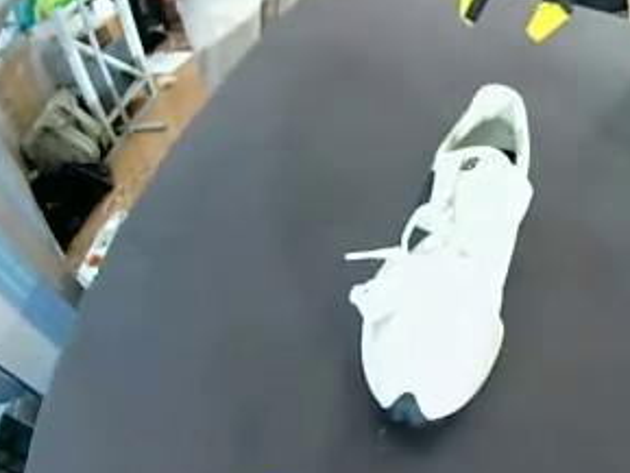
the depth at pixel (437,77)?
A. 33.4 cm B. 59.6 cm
B
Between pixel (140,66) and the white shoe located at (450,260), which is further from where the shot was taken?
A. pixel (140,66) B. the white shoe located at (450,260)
A
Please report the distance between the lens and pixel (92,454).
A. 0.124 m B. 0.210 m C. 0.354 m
C
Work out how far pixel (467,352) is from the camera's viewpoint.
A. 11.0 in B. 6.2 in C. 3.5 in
A
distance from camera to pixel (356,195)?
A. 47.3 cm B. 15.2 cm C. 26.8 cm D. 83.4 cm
A
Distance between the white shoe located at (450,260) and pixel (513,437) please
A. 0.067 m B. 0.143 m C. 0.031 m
B
